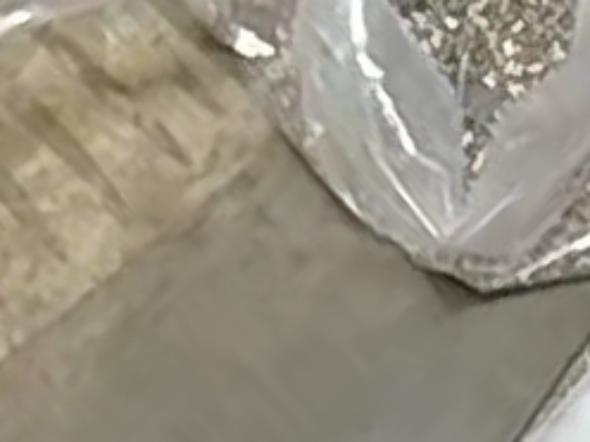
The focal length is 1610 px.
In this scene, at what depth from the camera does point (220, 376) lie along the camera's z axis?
0.41 metres

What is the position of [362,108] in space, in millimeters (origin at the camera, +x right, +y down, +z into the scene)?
(17, -28, 400)

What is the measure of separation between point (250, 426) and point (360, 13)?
4.21 inches

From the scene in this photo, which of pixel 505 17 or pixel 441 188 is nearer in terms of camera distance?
pixel 441 188

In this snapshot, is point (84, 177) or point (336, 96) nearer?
point (336, 96)

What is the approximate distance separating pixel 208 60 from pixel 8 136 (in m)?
0.06

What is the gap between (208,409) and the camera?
0.41m

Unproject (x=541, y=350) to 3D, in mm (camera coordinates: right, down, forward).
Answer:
(62, 33, 405)

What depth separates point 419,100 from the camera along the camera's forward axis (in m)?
0.40

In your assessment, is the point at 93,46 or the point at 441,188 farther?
the point at 93,46

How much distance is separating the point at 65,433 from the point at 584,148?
152 millimetres

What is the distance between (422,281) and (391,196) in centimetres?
3.4

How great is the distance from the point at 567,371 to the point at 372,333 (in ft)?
0.17

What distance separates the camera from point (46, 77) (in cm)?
47.1

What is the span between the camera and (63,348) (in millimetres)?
422

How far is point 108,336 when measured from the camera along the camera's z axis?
424 mm

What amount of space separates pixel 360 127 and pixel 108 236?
8.2 centimetres

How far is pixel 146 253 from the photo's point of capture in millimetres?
437

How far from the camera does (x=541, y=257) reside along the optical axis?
1.362ft

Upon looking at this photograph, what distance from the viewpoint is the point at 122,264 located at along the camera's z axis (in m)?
0.44

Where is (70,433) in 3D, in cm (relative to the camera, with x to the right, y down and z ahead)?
(-5.5, 5.3, 40.8)
